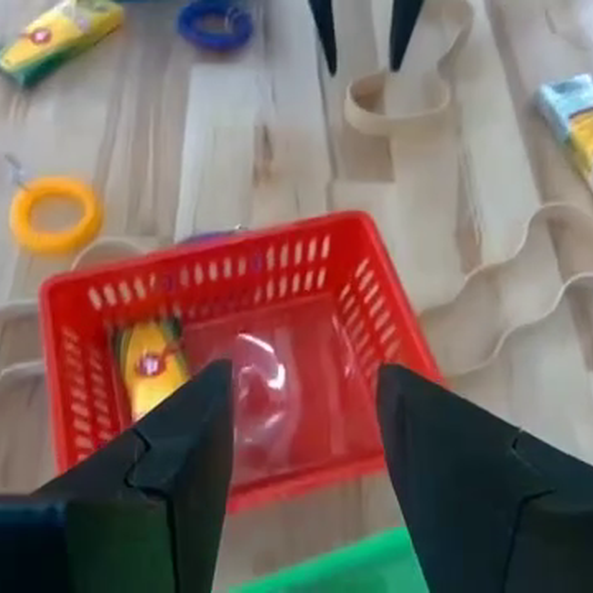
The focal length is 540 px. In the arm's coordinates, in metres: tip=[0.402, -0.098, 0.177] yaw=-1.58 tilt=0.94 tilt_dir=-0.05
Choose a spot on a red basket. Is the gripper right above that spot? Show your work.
Red basket: pixel (297, 279)
Going straight down, the gripper lands at: (260, 536)
Error right in the picture ≈ 0.017 m
Error up in the picture ≈ 0.117 m
Picture right, in the arm's axes = (cos(yaw), sin(yaw)) = (cos(-1.58), sin(-1.58)) = (-0.009, -1.000)
Picture up, in the arm's axes = (-sin(yaw), cos(yaw)) = (1.000, -0.009)
Move = error right × picture right + error up × picture up = 0.017 × (-0.009, -1.000) + 0.117 × (1.000, -0.009) = (0.117, -0.018) m
New position = tip + move = (0.402, -0.098) + (0.117, -0.018) = (0.519, -0.116) m
Distance to move = √(0.117² + (-0.018)²) = 0.118 m
Lined up (within 0.02 m)? 0.118 ≥ 0.02, so no
